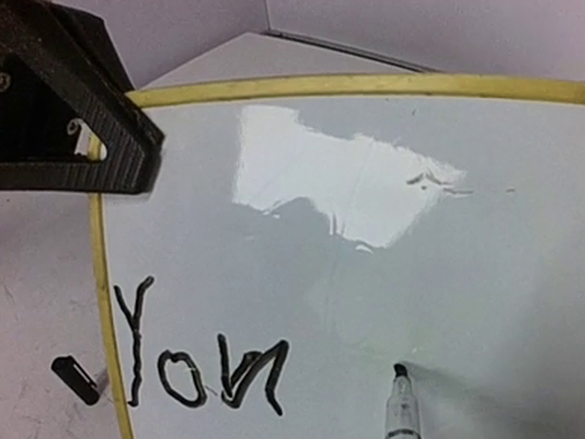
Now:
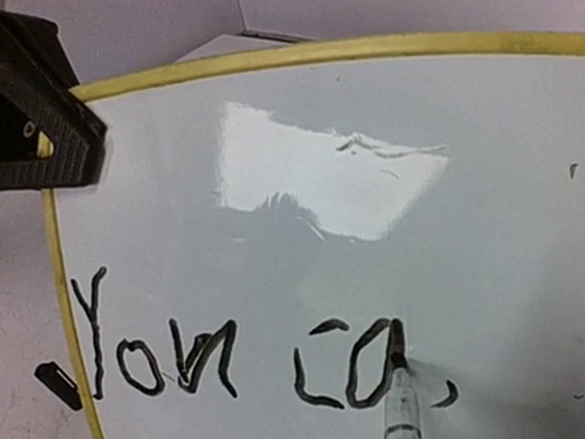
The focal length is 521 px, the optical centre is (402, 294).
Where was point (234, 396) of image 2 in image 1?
[279, 413]
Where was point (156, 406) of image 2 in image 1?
[194, 417]
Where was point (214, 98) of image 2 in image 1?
[281, 118]
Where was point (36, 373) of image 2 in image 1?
[53, 366]
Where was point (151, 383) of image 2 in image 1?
[192, 395]
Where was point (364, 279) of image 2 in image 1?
[422, 311]
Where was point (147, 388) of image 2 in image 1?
[187, 399]
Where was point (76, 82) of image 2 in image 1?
[130, 86]
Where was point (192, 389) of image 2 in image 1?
[235, 404]
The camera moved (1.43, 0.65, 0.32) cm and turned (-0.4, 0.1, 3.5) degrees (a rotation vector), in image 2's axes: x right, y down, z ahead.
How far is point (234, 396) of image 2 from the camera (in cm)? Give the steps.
Same point in image 1: (279, 413)
Lens distortion: too large to triangulate
Estimated depth ≈ 14.1 cm
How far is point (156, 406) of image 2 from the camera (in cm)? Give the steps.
Same point in image 1: (194, 417)
Lens distortion: too large to triangulate
Estimated depth ≈ 14.8 cm
